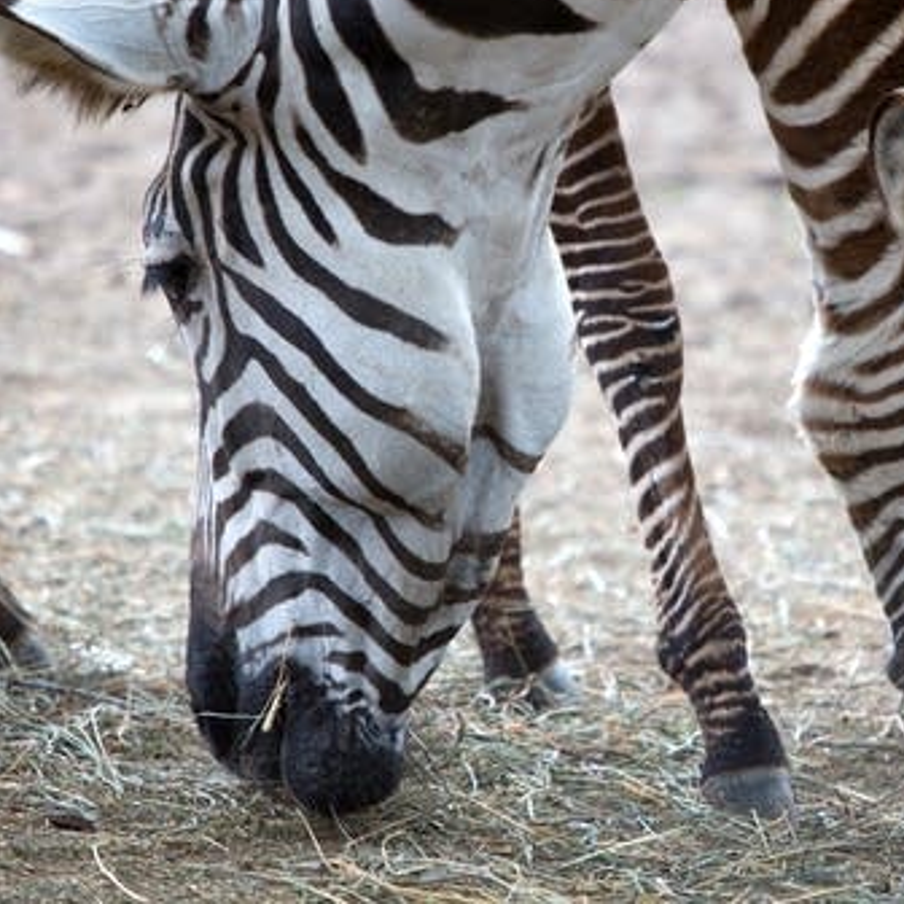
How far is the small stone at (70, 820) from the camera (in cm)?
1075.0
